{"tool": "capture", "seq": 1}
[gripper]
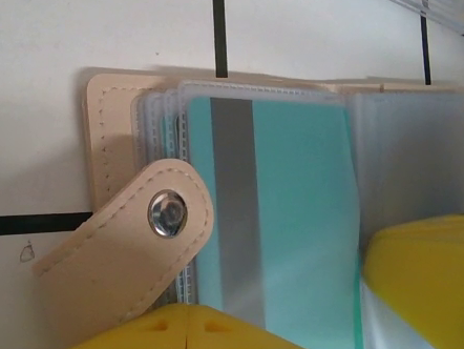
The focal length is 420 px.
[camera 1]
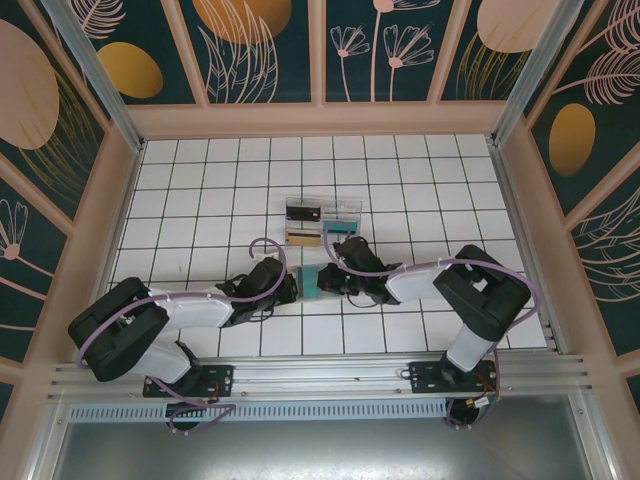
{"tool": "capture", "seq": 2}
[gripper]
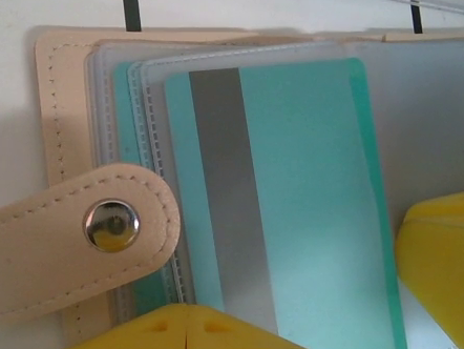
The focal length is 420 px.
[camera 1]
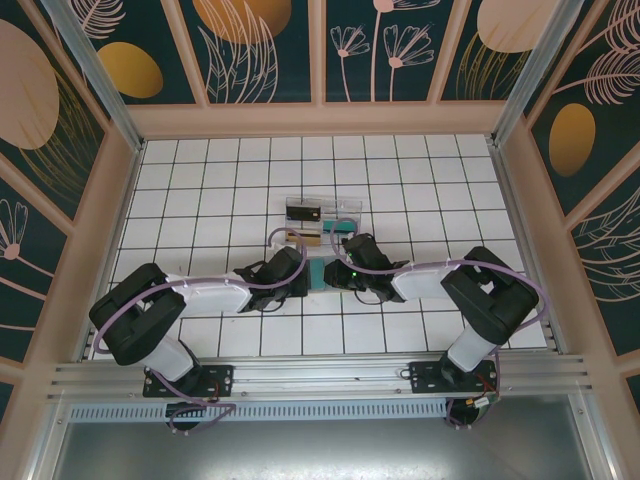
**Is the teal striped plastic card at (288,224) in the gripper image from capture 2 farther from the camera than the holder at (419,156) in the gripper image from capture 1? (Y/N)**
N

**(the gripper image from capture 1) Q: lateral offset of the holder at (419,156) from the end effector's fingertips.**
right 3.2 inches

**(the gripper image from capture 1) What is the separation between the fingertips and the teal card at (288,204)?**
1.6 inches

